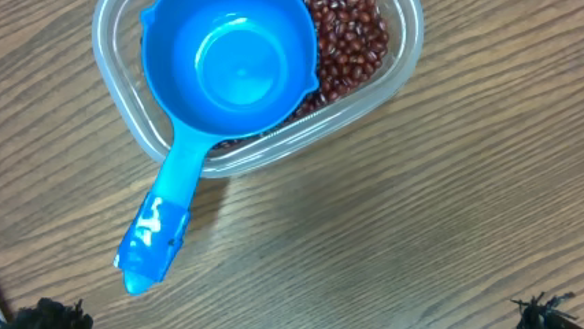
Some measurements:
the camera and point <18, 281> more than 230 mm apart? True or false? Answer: True
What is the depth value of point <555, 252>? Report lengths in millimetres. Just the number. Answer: 305
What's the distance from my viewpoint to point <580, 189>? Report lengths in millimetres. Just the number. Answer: 302
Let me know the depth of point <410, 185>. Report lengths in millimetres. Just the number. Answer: 301
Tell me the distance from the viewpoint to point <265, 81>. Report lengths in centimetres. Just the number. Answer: 26.3
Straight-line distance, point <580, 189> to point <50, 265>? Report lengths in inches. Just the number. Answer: 14.5
